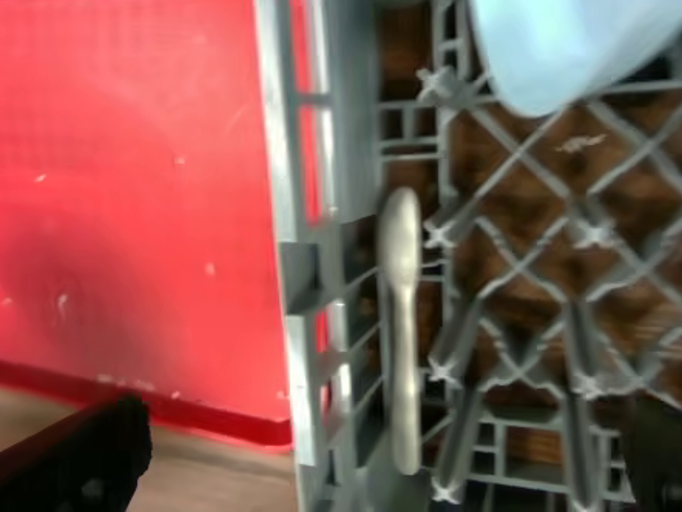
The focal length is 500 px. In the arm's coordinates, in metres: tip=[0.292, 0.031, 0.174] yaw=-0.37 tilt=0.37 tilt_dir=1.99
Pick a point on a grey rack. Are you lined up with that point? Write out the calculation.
Grey rack: pixel (304, 188)
Going straight down, the gripper lands at: (475, 245)
Offset right in the image ≈ -0.057 m
Offset up in the image ≈ 0.035 m
Image right, in the arm's axes = (cos(yaw), sin(yaw)) = (cos(-0.37), sin(-0.37)) = (0.932, -0.362)
Image up, in the arm's axes = (-sin(yaw), cos(yaw)) = (0.362, 0.932)
Move = offset right × image right + offset up × image up = -0.057 × (0.932, -0.362) + 0.035 × (0.362, 0.932) = (-0.040, 0.053) m
Target = tip + move = (0.292, 0.031) + (-0.040, 0.053) = (0.252, 0.084) m
Length of the move = √((-0.040)² + 0.053²) = 0.066 m
Lined up (within 0.02 m)? 0.066 ≥ 0.02, so no
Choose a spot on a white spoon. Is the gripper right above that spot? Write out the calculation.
White spoon: pixel (403, 327)
Going straight down, the gripper lands at: (475, 245)
Offset right in the image ≈ -0.035 m
Offset up in the image ≈ -0.043 m
Image right, in the arm's axes = (cos(yaw), sin(yaw)) = (cos(-0.37), sin(-0.37)) = (0.932, -0.362)
Image up, in the arm's axes = (-sin(yaw), cos(yaw)) = (0.362, 0.932)
Move = offset right × image right + offset up × image up = -0.035 × (0.932, -0.362) + (-0.043) × (0.362, 0.932) = (-0.048, -0.027) m
Target = tip + move = (0.292, 0.031) + (-0.048, -0.027) = (0.244, 0.004) m
Length of the move = √((-0.048)² + (-0.027)²) = 0.055 m
Lined up (within 0.02 m)? 0.055 ≥ 0.02, so no
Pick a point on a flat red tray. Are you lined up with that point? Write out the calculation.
Flat red tray: pixel (67, 175)
Going straight down, the gripper lands at: (475, 245)
Offset right in the image ≈ -0.282 m
Offset up in the image ≈ 0.032 m
Image right, in the arm's axes = (cos(yaw), sin(yaw)) = (cos(-0.37), sin(-0.37)) = (0.932, -0.362)
Image up, in the arm's axes = (-sin(yaw), cos(yaw)) = (0.362, 0.932)
Move = offset right × image right + offset up × image up = -0.282 × (0.932, -0.362) + 0.032 × (0.362, 0.932) = (-0.251, 0.132) m
Target = tip + move = (0.292, 0.031) + (-0.251, 0.132) = (0.041, 0.163) m
Length of the move = √((-0.251)² + 0.132²) = 0.284 m
Lined up (within 0.02 m)? 0.284 ≥ 0.02, so no
